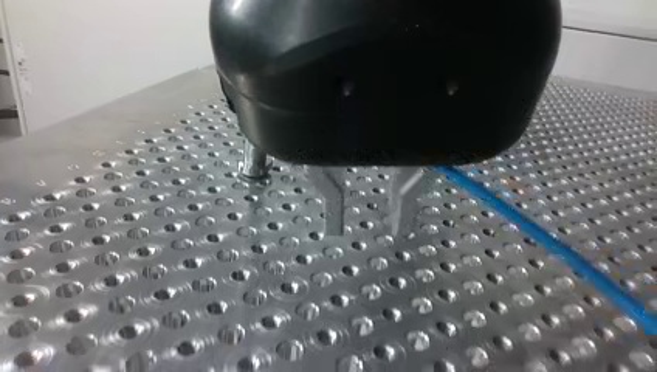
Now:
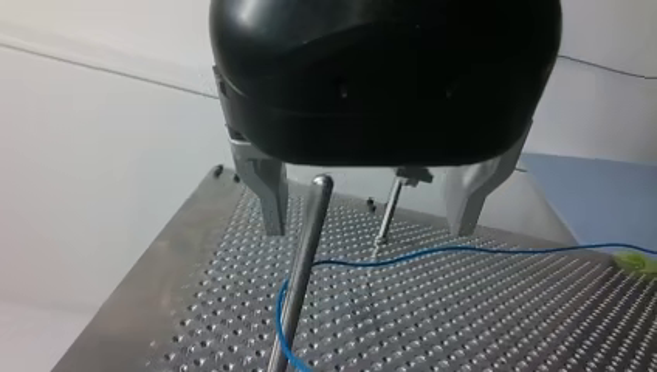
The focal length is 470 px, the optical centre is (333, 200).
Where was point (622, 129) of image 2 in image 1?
out of view
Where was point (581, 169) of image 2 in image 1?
out of view
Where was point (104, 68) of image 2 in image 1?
out of view
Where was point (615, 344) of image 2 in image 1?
out of view
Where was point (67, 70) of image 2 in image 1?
out of view
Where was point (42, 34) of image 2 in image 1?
out of view
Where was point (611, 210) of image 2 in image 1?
out of view
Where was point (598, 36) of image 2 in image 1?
out of view
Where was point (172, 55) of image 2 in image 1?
out of view
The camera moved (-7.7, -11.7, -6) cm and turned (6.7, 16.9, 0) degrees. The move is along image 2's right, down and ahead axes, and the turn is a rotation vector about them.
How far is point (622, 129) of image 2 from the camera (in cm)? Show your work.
In image 1: out of view, so can't triangulate
Estimated depth ≈ 128.7 cm
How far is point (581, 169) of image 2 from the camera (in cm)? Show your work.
In image 1: out of view, so can't triangulate
Estimated depth ≈ 123.3 cm
